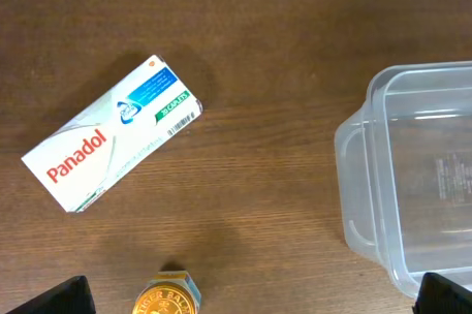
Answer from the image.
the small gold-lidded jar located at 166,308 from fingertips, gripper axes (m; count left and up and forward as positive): +0.056, -0.094, +0.080
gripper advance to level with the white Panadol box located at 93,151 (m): 0.146
